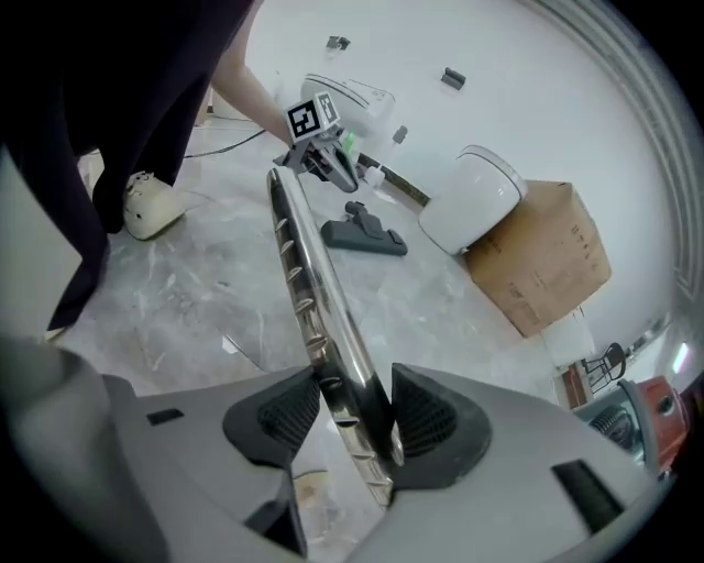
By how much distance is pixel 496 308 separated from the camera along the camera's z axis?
704 millimetres

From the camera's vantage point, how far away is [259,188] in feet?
1.258

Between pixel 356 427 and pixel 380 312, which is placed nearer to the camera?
pixel 356 427

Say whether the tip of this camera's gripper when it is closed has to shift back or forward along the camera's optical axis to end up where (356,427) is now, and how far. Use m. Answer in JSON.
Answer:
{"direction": "back", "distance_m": 0.028}

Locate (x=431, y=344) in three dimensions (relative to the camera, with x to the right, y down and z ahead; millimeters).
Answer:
(164, 133, 323)

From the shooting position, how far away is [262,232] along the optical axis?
11.63 inches

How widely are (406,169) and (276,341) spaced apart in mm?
1599

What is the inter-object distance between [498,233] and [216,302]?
109.9 cm

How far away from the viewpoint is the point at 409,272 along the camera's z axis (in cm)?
46.4

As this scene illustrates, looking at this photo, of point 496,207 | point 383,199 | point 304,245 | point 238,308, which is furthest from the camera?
point 383,199

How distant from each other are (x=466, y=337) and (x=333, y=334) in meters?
0.469

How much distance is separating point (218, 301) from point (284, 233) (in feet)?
0.539

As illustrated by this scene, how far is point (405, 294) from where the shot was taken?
38.8 cm

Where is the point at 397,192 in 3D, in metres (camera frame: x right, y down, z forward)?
(0.333, -0.693, 1.180)

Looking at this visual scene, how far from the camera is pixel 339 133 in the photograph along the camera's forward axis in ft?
0.837

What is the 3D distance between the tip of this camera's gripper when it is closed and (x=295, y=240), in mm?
88

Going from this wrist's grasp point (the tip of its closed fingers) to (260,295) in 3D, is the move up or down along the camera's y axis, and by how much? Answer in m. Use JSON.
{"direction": "up", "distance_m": 0.034}

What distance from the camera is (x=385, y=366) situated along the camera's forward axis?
245mm

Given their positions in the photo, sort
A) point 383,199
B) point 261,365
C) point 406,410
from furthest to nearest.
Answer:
point 383,199 → point 261,365 → point 406,410

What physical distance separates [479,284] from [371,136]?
52.83 inches

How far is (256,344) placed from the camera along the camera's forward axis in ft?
0.595

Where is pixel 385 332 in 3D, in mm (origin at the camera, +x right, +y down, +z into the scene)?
(55, 91, 288)

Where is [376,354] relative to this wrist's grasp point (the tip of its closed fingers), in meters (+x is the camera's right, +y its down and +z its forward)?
(0.042, 0.063, 0.146)

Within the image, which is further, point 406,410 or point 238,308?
point 238,308

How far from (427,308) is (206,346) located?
0.433 metres

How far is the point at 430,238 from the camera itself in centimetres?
79.9

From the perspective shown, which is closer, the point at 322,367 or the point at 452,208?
the point at 322,367
